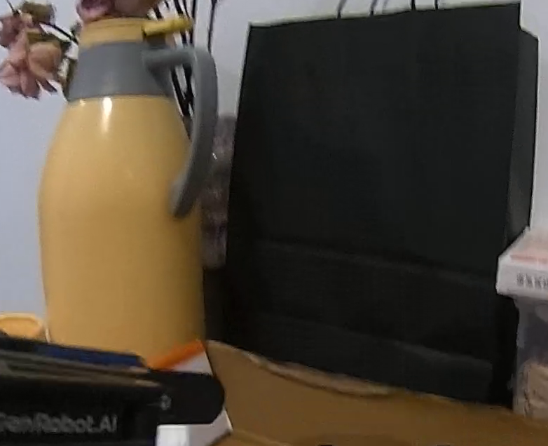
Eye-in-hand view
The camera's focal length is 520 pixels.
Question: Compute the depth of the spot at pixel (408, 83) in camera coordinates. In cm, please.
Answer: It's about 37.5cm away.

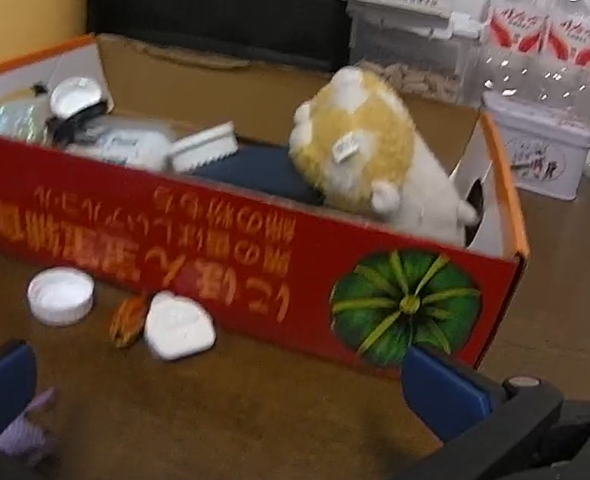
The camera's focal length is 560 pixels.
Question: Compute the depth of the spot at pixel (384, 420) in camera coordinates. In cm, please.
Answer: It's about 21.7cm away.

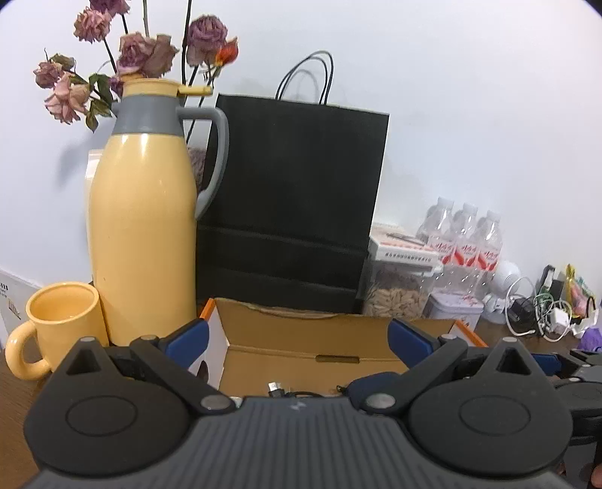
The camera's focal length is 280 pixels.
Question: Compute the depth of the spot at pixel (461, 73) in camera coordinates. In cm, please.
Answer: It's about 41.6cm away.

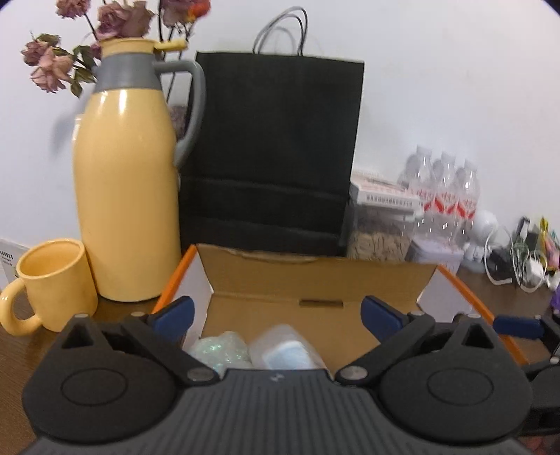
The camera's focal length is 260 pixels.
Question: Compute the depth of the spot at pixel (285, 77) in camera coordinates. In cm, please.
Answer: It's about 32.2cm away.

